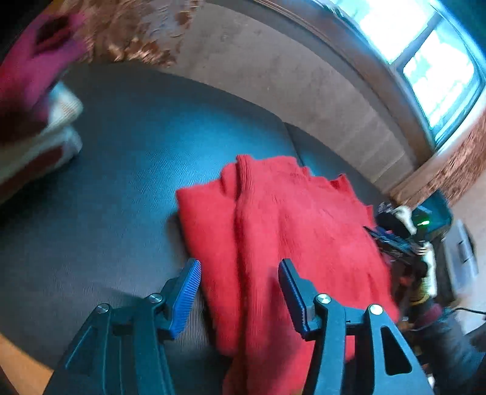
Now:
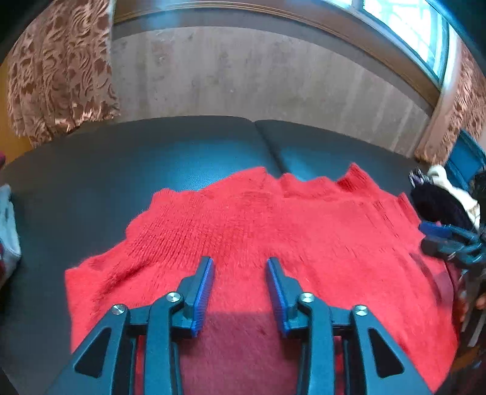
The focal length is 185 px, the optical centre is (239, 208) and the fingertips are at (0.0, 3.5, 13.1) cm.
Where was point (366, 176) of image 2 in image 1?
[348, 184]
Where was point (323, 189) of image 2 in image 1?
[324, 184]
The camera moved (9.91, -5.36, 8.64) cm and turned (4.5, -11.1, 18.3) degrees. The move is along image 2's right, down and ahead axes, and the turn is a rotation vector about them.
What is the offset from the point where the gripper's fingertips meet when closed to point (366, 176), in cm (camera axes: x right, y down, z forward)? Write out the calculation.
Match in image 1: (348, 184)
Lens distortion: too large to triangulate
Depth ≈ 21.5 cm
Right of the camera ≈ 17.9 cm
Down from the camera ≈ -4.6 cm
From the fingertips = (right, down, depth) − fingertips = (17.9, -4.6, 21.5) − (0.0, 3.5, 13.1) = (17.9, -8.1, 8.4) cm
If I closed now, would that point be between the fingertips? no
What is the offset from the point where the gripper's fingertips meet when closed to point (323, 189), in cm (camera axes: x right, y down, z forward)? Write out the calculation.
Match in image 1: (324, 184)
Lens distortion: too large to triangulate
Depth ≈ 20.8 cm
Right of the camera ≈ 10.1 cm
Down from the camera ≈ -2.3 cm
From the fingertips = (right, down, depth) − fingertips = (10.1, -2.3, 20.8) − (0.0, 3.5, 13.1) = (10.1, -5.8, 7.7) cm
If I closed now, would that point be between the fingertips? no
